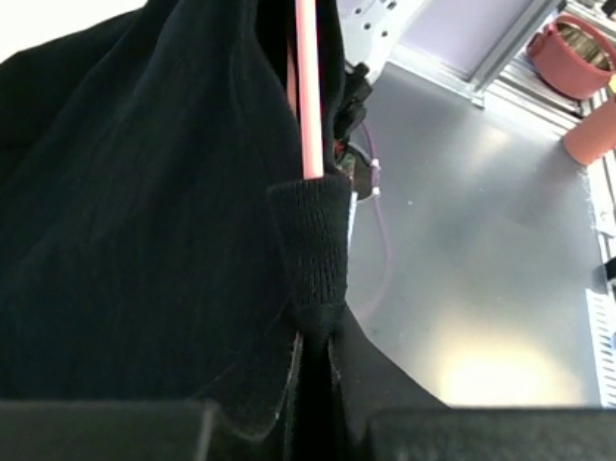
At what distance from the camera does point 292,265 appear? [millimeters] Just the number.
119
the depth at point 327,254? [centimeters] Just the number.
11.8
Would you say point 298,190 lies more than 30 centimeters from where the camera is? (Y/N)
N
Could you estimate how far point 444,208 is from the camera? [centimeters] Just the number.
73.0
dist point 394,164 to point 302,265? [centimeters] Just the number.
63.8
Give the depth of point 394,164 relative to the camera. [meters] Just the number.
0.738
